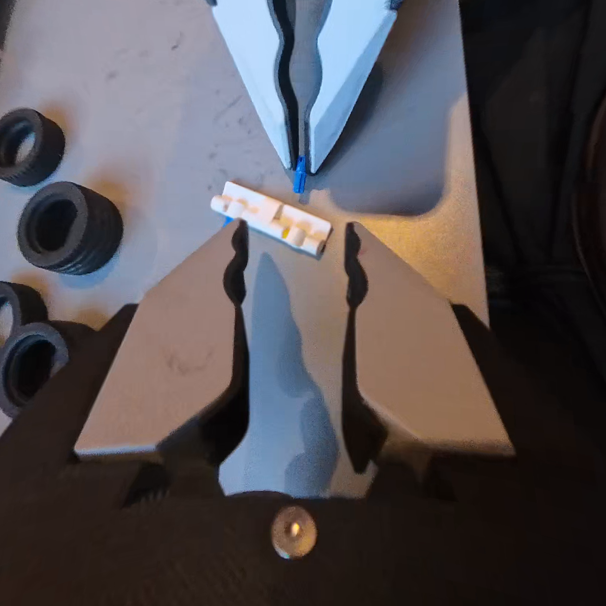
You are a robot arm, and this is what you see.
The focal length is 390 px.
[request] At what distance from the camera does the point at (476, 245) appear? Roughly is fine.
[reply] 0.15 metres.
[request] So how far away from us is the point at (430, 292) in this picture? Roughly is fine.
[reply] 0.10 metres.
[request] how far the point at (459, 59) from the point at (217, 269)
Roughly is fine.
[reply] 0.14 metres.
